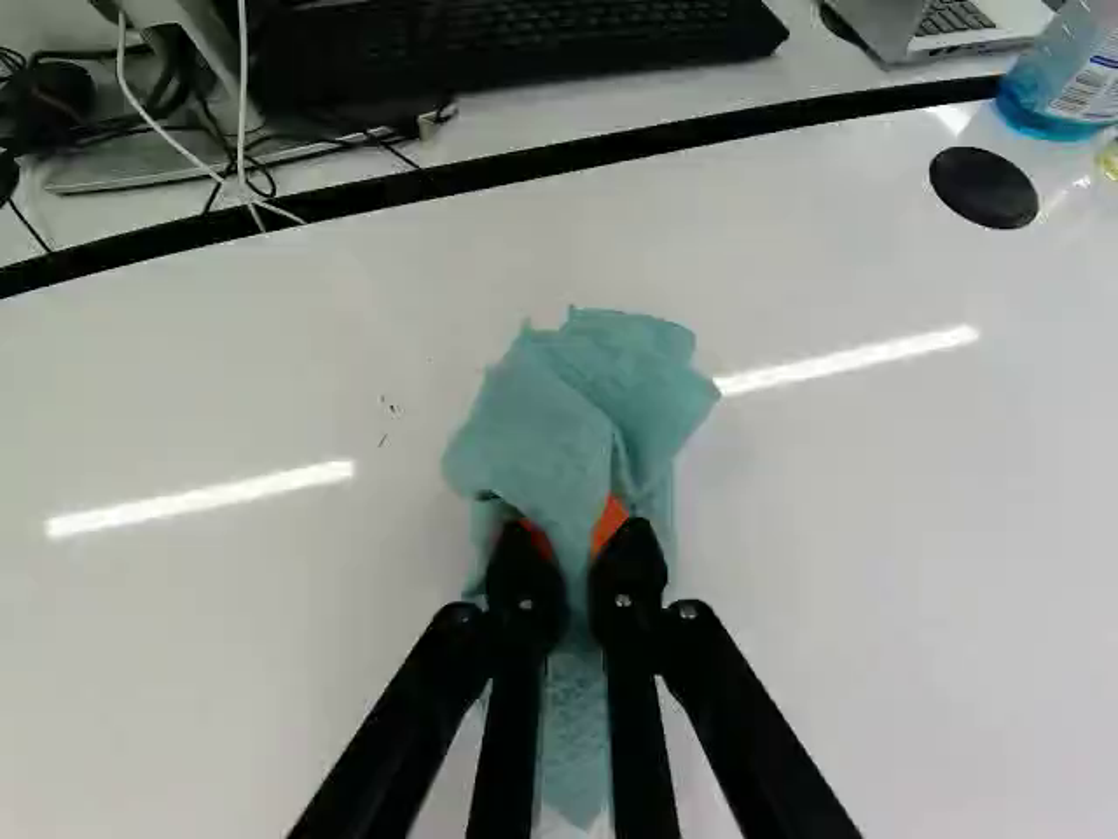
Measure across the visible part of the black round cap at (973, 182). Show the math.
Physical size ≈ 9.1 cm
Opposite edges: (931, 161), (1036, 214)
Apparent size = √((1036 − 931)² + (214 − 161)²) = 118 px
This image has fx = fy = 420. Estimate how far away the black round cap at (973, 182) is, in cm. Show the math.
Depth = focal length × physical size ÷ apparent size = 420 × 9.1 ÷ 118 = 32.4 cm
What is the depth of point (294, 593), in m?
0.23
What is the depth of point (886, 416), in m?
0.26
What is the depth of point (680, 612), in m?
0.12
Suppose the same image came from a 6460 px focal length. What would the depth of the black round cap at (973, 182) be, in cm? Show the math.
Depth = focal length × physical size ÷ apparent size = 6460 × 9.1 ÷ 118 = 498.2 cm
